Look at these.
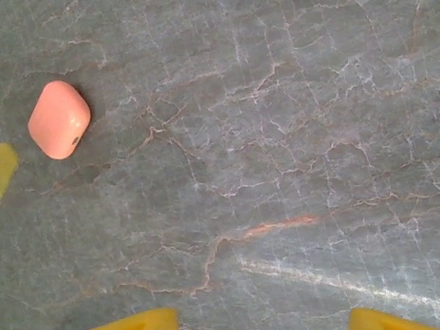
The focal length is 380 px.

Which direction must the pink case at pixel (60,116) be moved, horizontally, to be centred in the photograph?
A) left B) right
B)
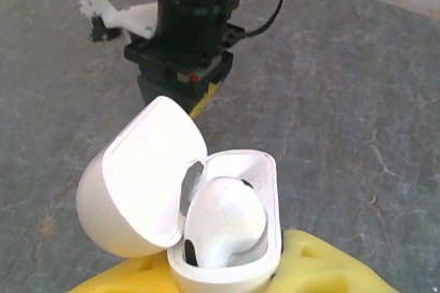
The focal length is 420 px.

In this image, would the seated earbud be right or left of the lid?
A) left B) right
B)
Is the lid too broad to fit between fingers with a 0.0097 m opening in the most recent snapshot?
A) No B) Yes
B)
